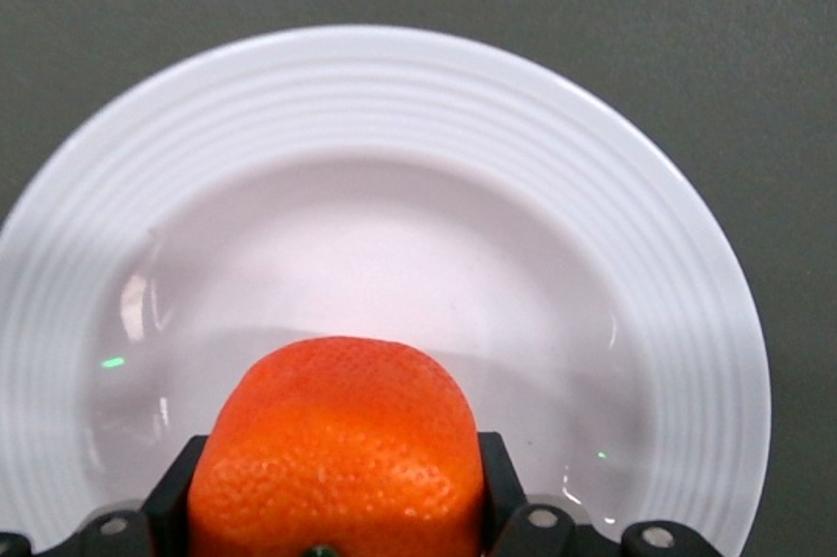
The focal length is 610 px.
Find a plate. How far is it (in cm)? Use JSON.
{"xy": [414, 188], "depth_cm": 16.9}
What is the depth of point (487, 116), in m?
0.153
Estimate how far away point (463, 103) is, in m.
0.153
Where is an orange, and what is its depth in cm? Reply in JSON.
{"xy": [334, 504], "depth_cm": 11.2}
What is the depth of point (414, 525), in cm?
11.4
